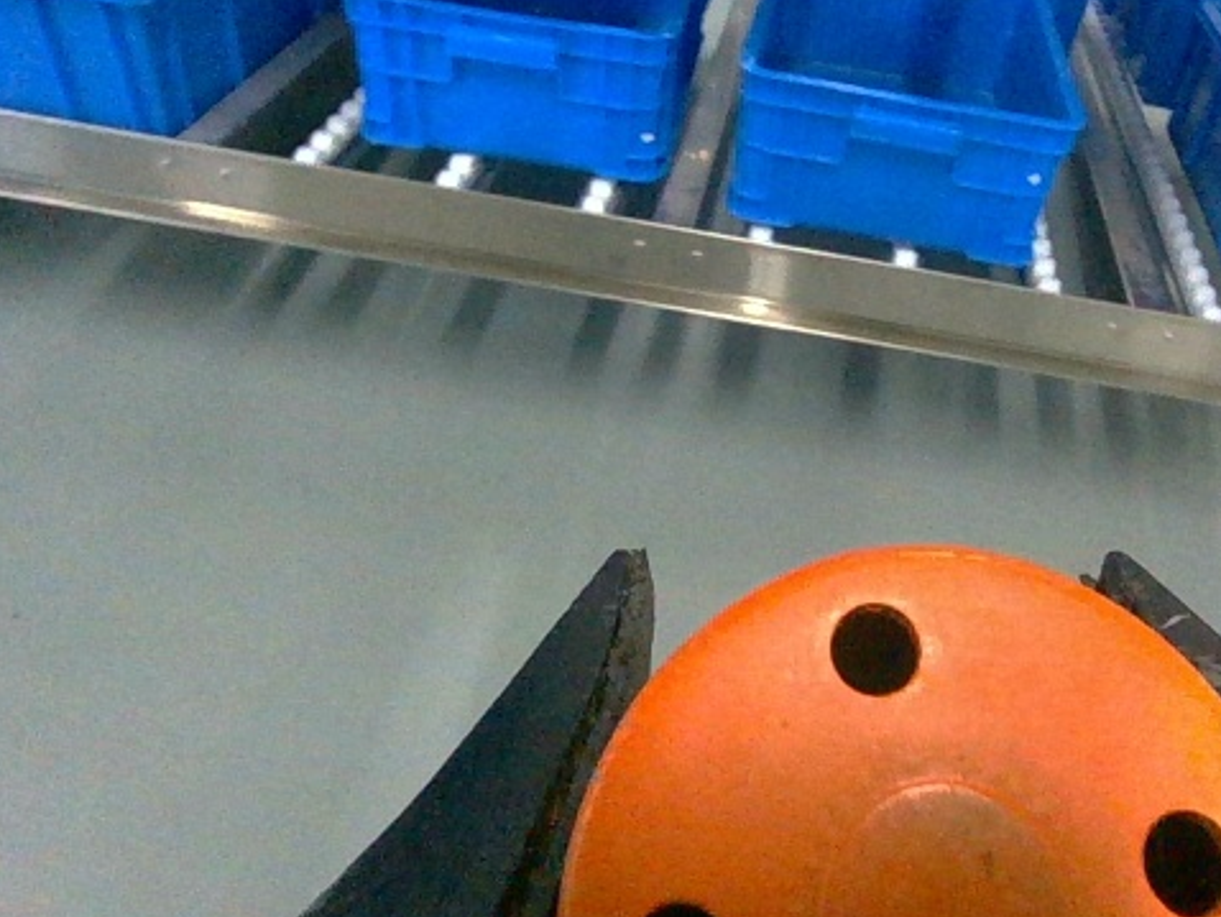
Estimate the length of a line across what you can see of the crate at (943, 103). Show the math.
Physical size ~ 31.8 cm
Endpoints: (744, 70), (1082, 127)
Size in the image = sqrt((1082 - 744)**2 + (127 - 70)**2) = 343 px
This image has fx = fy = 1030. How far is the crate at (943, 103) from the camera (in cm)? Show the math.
Distance from the camera = focal length * physical size / size in the image = 1030 * 31.8 / 343 = 95.5 cm
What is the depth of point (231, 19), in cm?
105.8
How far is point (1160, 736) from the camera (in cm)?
6.8
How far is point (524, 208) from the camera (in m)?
0.988
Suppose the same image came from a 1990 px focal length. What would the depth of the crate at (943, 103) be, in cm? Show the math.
Distance from the camera = focal length * physical size / size in the image = 1990 * 31.8 / 343 = 184.5 cm
